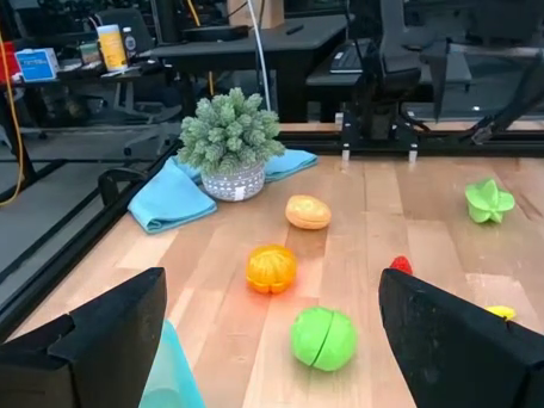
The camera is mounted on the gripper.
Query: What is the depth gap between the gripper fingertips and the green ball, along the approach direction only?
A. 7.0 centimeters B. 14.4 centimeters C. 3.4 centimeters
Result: B
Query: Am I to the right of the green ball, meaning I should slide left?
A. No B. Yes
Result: A
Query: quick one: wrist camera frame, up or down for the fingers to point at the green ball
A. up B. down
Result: B
